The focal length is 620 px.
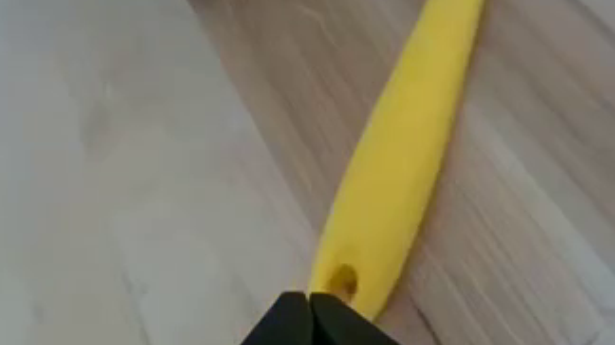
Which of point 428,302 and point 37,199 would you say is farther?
point 37,199

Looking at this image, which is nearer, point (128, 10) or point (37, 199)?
point (37, 199)

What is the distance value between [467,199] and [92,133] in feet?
0.326

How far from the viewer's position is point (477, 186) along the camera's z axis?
13.1 cm

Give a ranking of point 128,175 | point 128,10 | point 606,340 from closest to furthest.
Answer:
point 606,340
point 128,175
point 128,10

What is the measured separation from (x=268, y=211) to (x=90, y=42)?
86 millimetres

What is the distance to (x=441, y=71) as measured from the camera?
13.7 cm

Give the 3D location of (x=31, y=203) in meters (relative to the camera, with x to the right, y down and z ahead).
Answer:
(-0.074, 0.008, 0.159)

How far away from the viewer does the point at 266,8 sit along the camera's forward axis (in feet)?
0.560

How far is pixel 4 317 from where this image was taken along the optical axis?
5.66 inches

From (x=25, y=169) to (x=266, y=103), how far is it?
7.0cm

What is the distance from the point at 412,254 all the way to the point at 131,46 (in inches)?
4.05

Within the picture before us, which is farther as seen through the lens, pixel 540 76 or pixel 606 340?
pixel 540 76

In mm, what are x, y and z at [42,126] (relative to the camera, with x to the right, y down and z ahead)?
(-76, -13, 172)

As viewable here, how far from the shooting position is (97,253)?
146mm

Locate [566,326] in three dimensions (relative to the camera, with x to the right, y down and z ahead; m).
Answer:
(0.046, 0.028, 0.113)

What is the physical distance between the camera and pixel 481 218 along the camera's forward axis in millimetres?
127

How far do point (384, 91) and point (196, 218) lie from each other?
0.052m

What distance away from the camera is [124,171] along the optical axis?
156mm

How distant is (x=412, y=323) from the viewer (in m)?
0.120

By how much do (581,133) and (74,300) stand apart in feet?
0.384

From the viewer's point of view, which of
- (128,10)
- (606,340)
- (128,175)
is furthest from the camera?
(128,10)

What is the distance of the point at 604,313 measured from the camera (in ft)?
0.370
